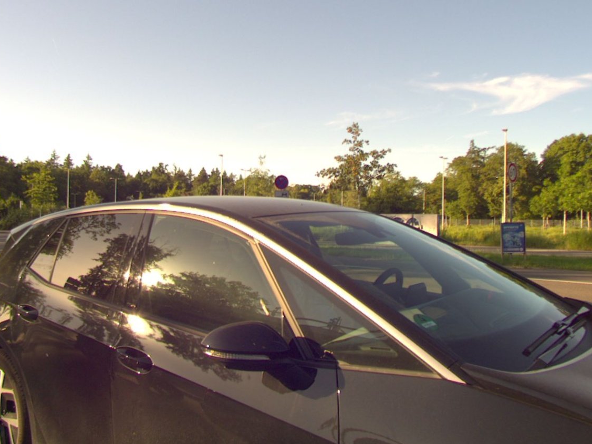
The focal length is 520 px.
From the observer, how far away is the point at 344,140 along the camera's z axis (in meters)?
29.8

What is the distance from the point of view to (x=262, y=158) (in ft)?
183

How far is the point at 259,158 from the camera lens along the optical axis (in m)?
55.7

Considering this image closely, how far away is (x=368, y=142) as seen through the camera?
97.9 ft

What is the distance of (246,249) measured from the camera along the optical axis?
3060 millimetres

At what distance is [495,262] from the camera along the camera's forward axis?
2.77m

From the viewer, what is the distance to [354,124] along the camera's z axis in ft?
96.2

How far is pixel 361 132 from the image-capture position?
29.0 m
